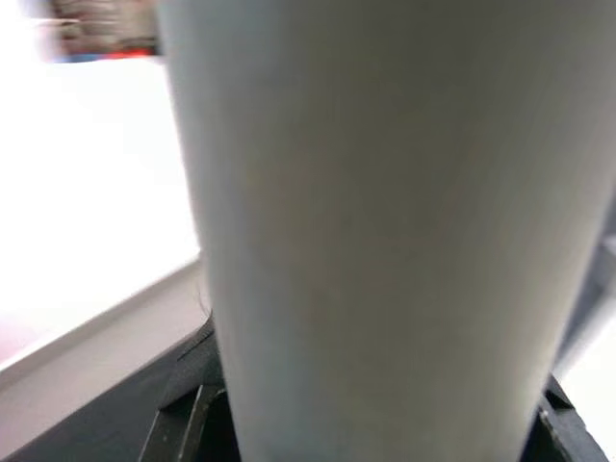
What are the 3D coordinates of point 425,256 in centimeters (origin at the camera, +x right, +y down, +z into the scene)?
(1.4, 0.3, 4.5)

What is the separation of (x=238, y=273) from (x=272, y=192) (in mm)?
14

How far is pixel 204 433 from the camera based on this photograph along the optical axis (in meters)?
0.062

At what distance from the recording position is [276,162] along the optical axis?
1.70 inches

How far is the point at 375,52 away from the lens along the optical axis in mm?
39

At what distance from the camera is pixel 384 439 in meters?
0.058

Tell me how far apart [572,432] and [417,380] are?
3.2 centimetres

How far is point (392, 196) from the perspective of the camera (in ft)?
0.142

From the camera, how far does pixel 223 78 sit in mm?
42

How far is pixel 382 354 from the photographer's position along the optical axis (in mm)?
51

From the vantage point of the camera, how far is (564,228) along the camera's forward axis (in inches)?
1.85

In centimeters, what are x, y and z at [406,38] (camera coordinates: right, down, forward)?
(1.0, -1.9, 3.8)

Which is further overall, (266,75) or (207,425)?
(207,425)

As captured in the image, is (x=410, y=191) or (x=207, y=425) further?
(x=207, y=425)

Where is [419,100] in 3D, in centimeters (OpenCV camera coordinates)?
(1.2, -1.3, 4.0)

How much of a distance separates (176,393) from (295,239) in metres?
0.038

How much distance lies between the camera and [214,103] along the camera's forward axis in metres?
0.044

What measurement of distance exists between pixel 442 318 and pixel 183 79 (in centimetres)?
4.2
